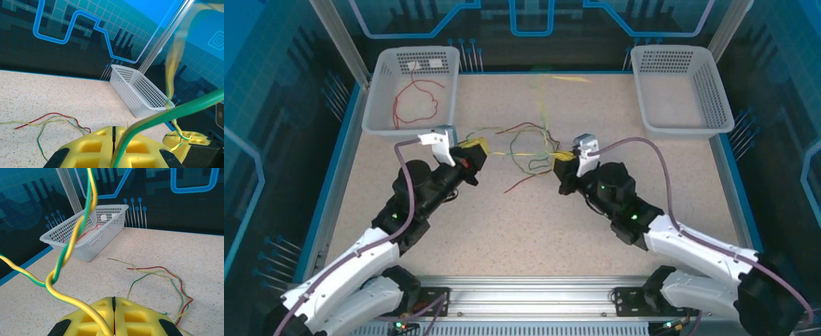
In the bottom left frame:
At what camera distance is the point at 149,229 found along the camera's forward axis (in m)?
0.61

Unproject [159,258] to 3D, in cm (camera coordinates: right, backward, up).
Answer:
(15.4, -44.5, -1.8)

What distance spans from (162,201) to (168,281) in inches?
12.85

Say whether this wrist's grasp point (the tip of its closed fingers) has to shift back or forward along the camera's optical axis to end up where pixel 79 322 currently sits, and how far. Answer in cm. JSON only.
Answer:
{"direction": "back", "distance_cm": 3.2}

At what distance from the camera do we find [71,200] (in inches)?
31.21

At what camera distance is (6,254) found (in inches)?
23.64

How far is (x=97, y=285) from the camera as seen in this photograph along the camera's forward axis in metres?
0.42

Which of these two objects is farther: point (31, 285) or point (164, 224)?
point (164, 224)

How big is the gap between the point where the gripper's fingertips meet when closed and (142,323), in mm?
36

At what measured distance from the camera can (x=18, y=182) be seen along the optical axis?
23.15 inches

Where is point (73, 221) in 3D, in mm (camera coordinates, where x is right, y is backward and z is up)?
(-195, -680, 161)

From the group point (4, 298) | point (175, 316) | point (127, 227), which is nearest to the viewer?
point (175, 316)

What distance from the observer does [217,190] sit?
41.8 cm

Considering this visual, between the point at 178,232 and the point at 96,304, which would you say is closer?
the point at 96,304

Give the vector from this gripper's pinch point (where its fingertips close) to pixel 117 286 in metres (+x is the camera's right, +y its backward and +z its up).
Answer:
(0.015, -0.302, -0.061)

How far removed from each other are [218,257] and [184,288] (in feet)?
0.50

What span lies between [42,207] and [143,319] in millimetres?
766

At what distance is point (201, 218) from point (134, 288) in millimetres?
359

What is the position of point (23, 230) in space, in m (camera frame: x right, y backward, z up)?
(-0.417, -0.637, 0.106)

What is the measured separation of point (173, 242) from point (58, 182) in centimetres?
65.4

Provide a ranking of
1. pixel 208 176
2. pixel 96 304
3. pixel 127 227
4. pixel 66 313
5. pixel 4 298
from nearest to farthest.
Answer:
1. pixel 96 304
2. pixel 66 313
3. pixel 208 176
4. pixel 4 298
5. pixel 127 227

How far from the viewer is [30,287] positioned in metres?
0.49

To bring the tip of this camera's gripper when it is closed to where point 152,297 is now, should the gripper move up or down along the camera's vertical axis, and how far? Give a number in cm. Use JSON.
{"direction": "down", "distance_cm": 7.6}

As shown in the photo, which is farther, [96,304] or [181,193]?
[181,193]

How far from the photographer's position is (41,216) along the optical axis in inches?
27.12

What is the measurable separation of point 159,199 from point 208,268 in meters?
0.31

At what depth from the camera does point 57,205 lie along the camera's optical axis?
74.3cm
